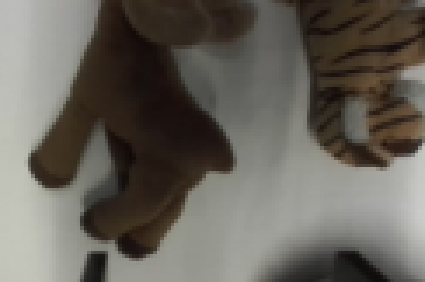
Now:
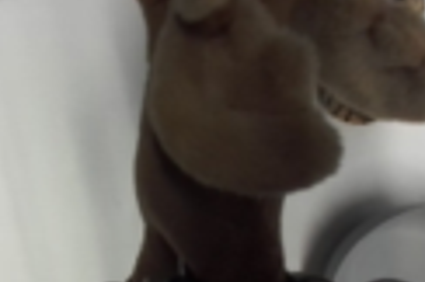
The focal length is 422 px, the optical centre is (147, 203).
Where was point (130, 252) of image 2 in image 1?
[41, 255]
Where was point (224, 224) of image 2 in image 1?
moved
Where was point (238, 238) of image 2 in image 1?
moved
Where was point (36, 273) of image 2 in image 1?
out of view
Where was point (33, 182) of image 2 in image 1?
out of view
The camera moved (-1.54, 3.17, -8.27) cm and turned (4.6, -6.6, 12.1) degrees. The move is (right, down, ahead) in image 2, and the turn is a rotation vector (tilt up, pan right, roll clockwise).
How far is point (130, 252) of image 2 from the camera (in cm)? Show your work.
Match in image 1: (41, 255)
Lens distortion: small
Without the rotation = (41, 255) rotated by (-4.6, 6.6, -12.1) degrees = (107, 304)
Disparity in y = 304 - 252 = 52 px
Pixels from centre = 304 - 203 = 101 px
Depth = (focal length * move down - pixels from centre * move ahead) / disparity = (422 * 3.17 - 101 * (-8.27)) / 52 = (1337.74 - (-835.27)) / 52 = 2173.01 / 52 = 41.8 cm
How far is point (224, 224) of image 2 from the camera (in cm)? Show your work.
Match in image 1: it moved, so can't triangulate
Depth by eye ≈ 11.4 cm
